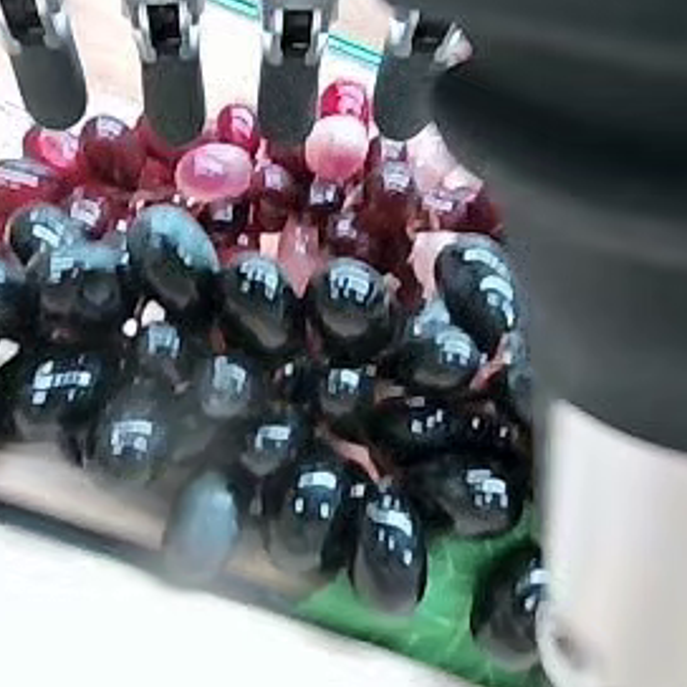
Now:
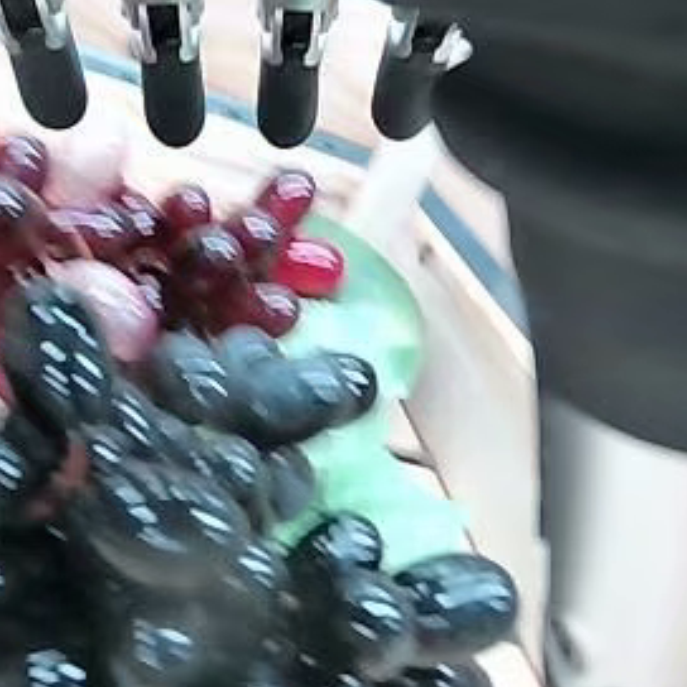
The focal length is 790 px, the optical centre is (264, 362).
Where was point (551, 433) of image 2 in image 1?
on the gripper
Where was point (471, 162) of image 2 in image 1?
on the gripper
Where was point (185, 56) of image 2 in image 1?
on the gripper
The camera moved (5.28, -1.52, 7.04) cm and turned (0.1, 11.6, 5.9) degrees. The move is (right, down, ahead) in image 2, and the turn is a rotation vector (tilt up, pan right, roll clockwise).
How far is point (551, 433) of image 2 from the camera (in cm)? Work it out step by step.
Same point in image 1: it moves with the camera, so can't triangulate
Depth ~ 7.7 cm
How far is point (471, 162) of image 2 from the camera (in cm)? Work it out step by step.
Same point in image 1: it moves with the camera, so can't triangulate
Depth ~ 6.8 cm
